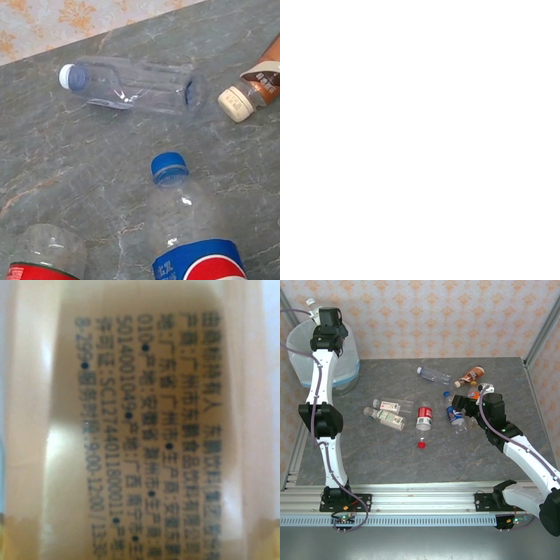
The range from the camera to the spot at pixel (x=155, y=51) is forty-eight centimetres.
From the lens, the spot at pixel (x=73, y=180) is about forty-one centimetres away.
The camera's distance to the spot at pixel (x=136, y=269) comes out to thirty-two centimetres.
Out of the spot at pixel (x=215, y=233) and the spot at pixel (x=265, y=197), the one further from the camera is the spot at pixel (x=265, y=197).
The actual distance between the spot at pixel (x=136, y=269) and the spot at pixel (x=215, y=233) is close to nine centimetres.
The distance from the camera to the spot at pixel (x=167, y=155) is thirty-three centimetres.
